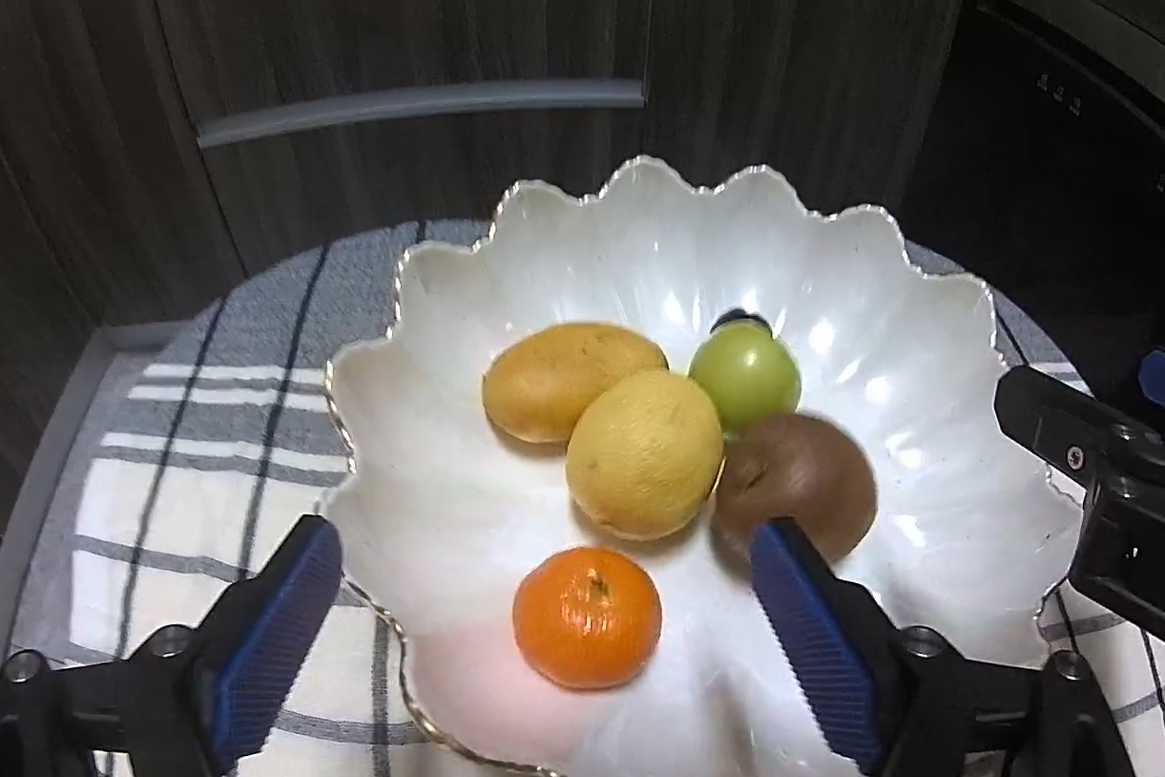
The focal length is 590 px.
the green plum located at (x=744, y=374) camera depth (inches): 8.4
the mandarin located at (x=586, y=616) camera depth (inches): 6.3
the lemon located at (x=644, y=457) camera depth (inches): 7.2
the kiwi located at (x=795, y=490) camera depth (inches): 6.7
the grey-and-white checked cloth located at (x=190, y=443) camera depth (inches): 9.9
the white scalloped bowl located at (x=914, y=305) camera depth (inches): 9.4
